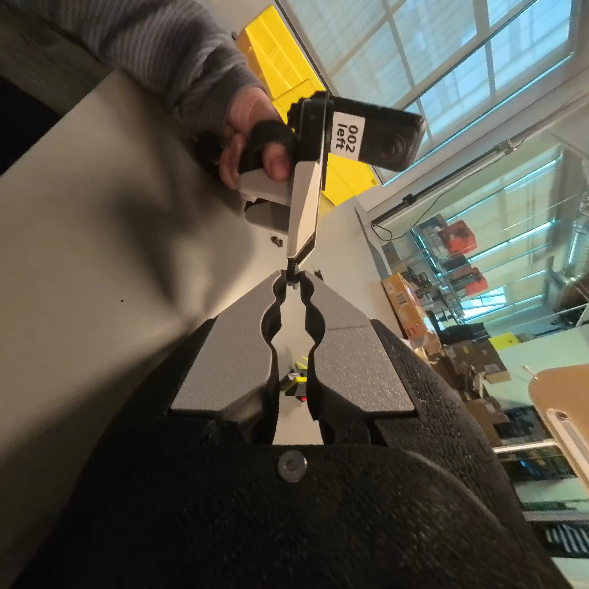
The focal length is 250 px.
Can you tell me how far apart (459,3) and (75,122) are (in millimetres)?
3487

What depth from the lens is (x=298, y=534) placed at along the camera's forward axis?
42 mm

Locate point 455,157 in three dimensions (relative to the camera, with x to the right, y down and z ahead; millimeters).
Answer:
(2042, -1742, 3142)

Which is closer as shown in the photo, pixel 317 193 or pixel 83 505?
pixel 83 505

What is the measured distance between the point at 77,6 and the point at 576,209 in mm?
5855

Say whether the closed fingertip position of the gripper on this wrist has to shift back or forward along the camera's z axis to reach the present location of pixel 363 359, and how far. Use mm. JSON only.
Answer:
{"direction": "back", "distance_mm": 74}

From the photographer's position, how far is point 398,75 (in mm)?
2488

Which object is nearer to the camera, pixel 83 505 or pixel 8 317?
pixel 83 505

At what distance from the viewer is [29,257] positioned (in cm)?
9.9

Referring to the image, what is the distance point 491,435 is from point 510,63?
3.648 meters

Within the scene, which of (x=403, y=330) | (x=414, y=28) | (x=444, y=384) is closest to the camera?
(x=444, y=384)

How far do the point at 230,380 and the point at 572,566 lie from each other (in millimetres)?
5178

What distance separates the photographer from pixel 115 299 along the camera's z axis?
11.6 cm

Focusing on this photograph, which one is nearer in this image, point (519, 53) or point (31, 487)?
point (31, 487)

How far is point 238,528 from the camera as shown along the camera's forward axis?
0.138 feet

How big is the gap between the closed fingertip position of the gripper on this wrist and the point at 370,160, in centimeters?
16.1

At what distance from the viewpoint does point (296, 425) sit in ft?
0.562

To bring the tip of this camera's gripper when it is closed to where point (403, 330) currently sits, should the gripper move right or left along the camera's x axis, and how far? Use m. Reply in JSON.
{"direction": "right", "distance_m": 0.250}

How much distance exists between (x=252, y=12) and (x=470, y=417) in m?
3.008

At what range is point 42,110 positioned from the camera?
0.221m

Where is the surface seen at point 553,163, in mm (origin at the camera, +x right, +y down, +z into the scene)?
(3627, -1843, 3464)

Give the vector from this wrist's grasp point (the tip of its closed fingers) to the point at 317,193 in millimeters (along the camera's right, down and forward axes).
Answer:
(15, -53, 9)

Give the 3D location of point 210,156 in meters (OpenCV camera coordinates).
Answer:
(-0.075, -0.124, 0.222)

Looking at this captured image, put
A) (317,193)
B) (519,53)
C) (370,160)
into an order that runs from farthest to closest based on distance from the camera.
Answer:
(519,53)
(370,160)
(317,193)

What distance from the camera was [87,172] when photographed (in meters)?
0.134

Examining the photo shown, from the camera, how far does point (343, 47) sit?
7.457 ft

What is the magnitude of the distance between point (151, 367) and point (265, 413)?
71mm
